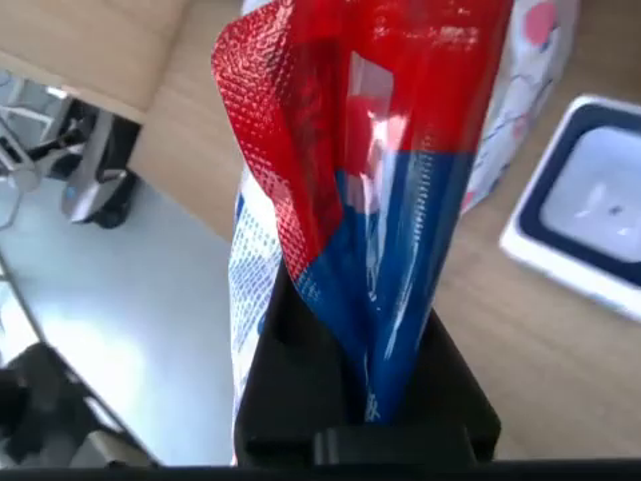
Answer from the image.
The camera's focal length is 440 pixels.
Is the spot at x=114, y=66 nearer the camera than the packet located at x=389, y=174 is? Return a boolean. False
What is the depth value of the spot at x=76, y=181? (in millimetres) About 1709 millimetres.
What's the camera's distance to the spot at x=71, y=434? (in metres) About 0.490 metres.
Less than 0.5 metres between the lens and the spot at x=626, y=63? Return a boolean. True
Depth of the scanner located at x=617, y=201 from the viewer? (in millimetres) About 262 millimetres.
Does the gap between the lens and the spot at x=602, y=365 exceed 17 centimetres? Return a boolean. True
